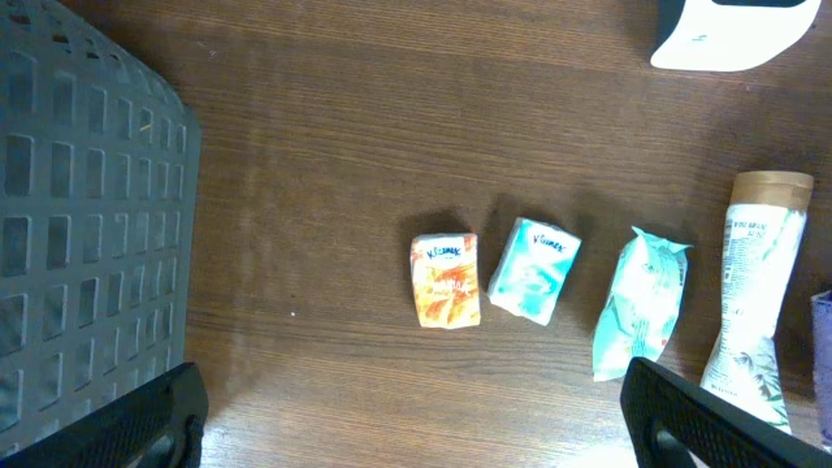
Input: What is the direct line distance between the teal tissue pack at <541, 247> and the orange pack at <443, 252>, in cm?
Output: 7.8 centimetres.
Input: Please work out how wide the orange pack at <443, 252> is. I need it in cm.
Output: 5.3 centimetres.
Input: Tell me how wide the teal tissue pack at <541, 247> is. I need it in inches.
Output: 2.1 inches.
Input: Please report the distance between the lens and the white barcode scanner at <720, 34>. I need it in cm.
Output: 30.1 centimetres.
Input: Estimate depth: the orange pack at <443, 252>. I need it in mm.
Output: 345 millimetres.
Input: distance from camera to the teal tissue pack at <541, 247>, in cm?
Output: 33.8 centimetres.
